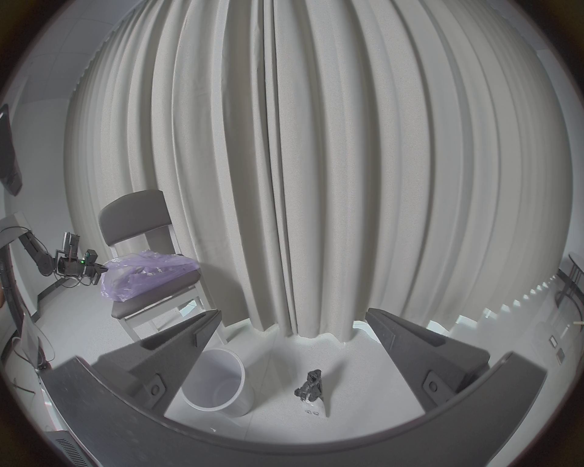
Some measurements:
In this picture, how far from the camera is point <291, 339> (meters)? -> 0.714 m.
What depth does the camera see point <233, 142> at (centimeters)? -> 45.4 cm.
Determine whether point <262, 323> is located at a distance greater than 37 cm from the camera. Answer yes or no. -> Yes.
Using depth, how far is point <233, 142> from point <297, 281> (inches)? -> 21.3 in.
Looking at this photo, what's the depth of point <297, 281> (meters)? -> 0.582 m.
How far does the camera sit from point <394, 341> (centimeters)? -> 6.1 cm.
